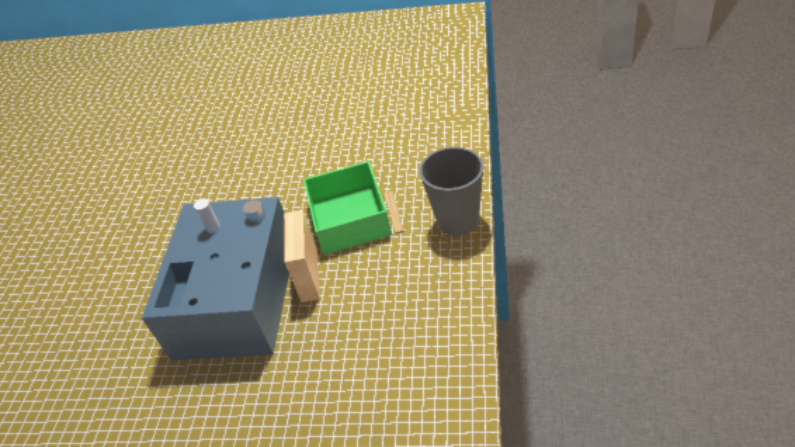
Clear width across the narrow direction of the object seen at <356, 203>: 80 millimeters
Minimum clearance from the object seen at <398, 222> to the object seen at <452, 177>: 40 millimeters
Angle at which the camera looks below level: 46°
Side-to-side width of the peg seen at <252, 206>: 20 millimeters
